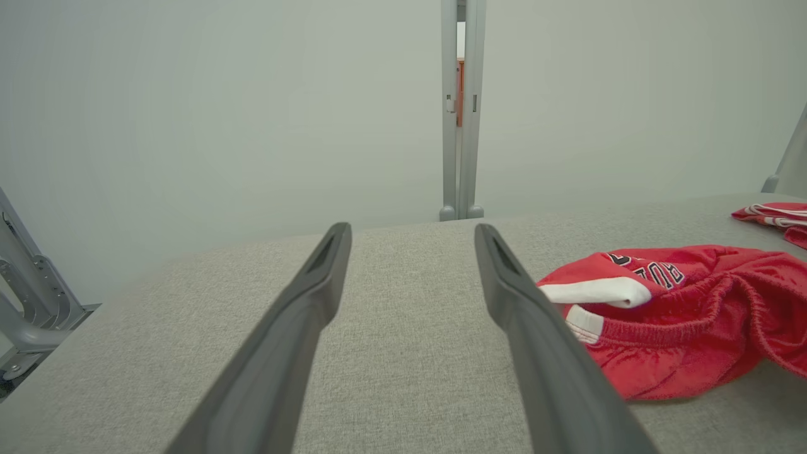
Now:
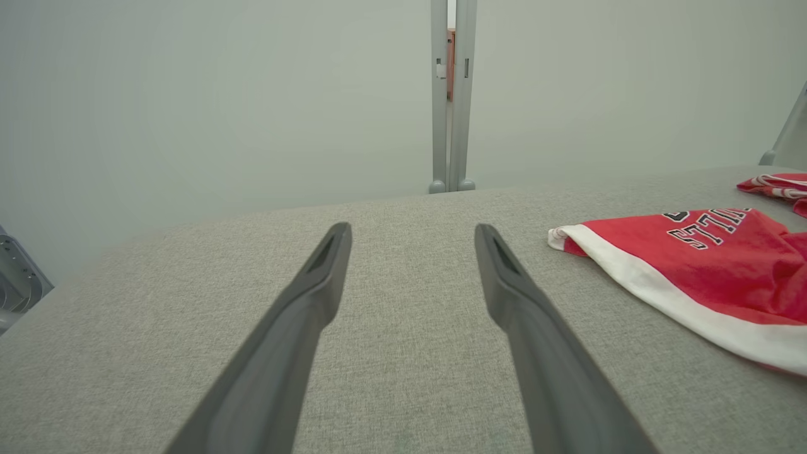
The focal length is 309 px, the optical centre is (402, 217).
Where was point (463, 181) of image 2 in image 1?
[472, 207]
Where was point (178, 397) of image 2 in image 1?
hidden
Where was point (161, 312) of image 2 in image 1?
[206, 330]
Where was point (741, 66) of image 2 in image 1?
[738, 96]
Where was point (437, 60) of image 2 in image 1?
[447, 96]
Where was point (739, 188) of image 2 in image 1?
[734, 216]
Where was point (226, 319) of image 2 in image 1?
hidden
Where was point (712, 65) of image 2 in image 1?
[709, 95]
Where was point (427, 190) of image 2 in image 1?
[438, 217]
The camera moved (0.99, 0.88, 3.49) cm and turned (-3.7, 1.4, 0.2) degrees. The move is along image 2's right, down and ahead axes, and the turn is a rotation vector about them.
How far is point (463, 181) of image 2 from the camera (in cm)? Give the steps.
In image 1: (472, 207)
Lens distortion: small
With the camera's turn undone = (472, 207) rotated by (3.7, -1.4, -0.2) degrees = (464, 187)
Shift in y = 187 - 181 = 6 px, too small to triangulate
Estimated depth ≈ 73.5 cm
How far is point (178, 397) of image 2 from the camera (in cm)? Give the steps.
In image 1: hidden, so can't triangulate
Estimated depth ≈ 18.4 cm
